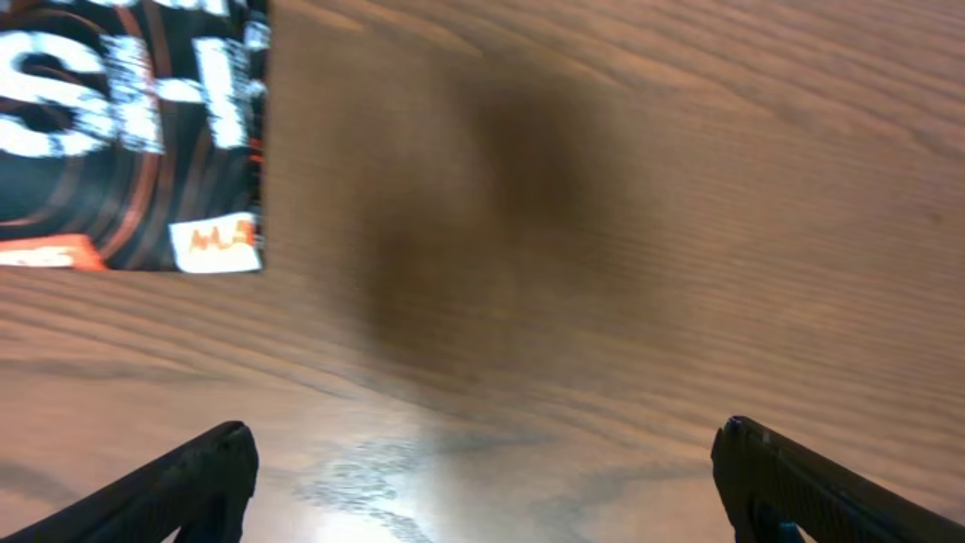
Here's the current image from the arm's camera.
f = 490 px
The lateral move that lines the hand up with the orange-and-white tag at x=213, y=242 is 0.12 meters to the left.
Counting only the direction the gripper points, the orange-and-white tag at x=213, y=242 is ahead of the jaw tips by 0.13 meters.
